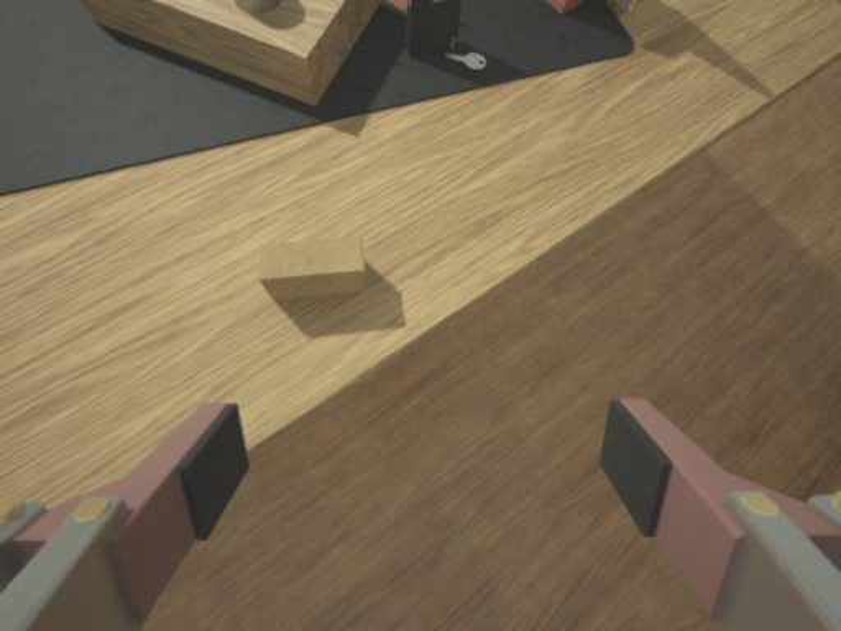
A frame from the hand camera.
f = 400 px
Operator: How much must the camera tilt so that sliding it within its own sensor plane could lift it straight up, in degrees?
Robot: about 71°
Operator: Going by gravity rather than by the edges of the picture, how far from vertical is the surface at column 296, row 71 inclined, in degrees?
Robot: about 0°
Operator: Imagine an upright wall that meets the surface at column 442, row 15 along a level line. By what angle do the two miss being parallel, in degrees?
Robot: about 11°
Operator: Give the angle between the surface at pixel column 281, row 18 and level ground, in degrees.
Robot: about 0°
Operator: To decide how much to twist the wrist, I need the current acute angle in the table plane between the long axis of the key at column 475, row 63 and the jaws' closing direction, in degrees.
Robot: about 12°
